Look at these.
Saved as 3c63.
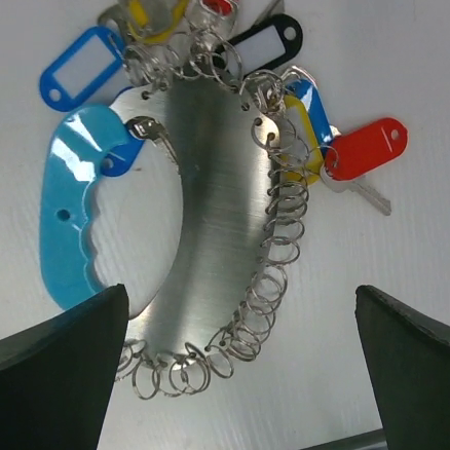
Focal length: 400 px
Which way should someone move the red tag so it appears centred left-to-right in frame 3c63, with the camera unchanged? left
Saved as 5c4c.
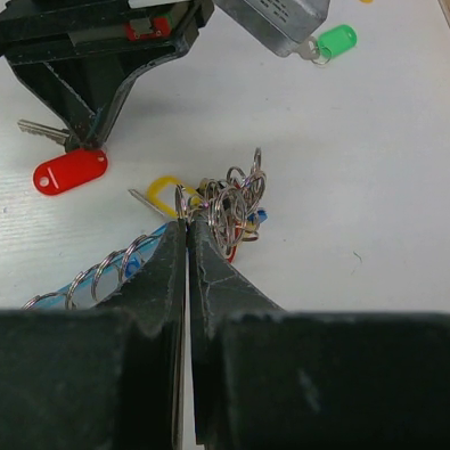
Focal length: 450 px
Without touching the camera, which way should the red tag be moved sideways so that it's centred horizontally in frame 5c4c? right
